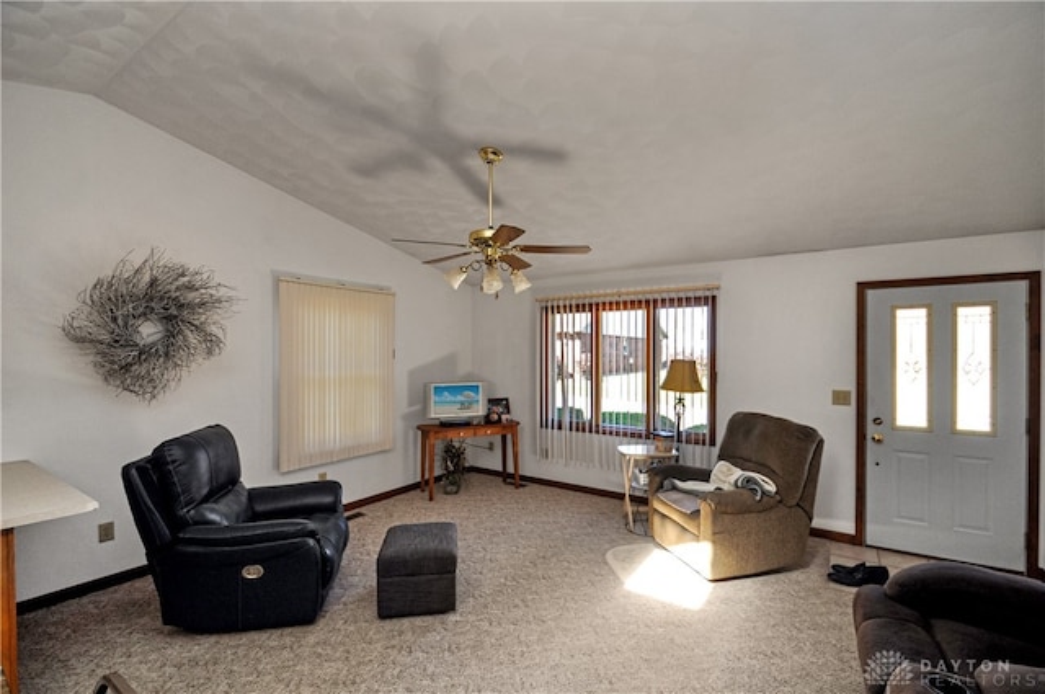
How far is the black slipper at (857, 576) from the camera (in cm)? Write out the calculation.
Edge pixels: (826, 576), (889, 573)
True size parallel to the image plane ≈ 40.7 cm
Size in the image = √((889 - 826)² + (576 - 573)²) = 63 px
Focal length ≈ 480 px
Depth = focal length × true size / size in the image = 480 × 40.7 / 63 = 310.1 cm
